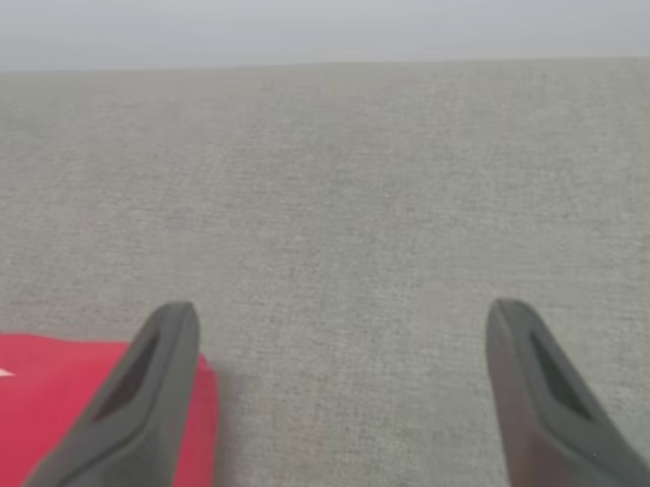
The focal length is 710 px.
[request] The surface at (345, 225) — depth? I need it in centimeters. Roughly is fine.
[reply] Maybe 33 centimeters.
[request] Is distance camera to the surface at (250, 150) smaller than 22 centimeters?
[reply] no
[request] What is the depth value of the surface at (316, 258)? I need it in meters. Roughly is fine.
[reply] That's 0.32 meters.
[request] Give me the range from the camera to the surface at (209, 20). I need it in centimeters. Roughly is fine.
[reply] The camera is 62 centimeters from the surface at (209, 20).
